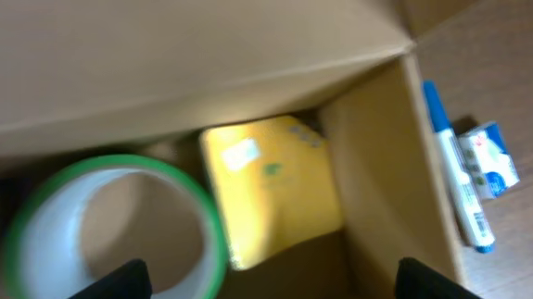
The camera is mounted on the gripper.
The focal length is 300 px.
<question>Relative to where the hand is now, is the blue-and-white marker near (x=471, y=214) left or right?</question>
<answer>right</answer>
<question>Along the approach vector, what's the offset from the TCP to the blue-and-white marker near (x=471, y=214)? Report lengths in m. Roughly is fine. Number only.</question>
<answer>0.11</answer>
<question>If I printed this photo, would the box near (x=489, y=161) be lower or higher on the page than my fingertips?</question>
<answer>higher</answer>
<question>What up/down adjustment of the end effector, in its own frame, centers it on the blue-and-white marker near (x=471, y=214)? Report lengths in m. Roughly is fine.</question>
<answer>down 0.06</answer>
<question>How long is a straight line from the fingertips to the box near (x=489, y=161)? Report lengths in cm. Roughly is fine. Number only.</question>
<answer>21</answer>
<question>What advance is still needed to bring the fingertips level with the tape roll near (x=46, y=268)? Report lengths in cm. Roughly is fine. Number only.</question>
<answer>4</answer>
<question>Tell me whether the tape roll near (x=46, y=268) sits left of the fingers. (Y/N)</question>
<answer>Y</answer>
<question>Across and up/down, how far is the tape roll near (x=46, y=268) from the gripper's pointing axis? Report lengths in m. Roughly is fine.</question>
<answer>left 0.11 / down 0.03</answer>
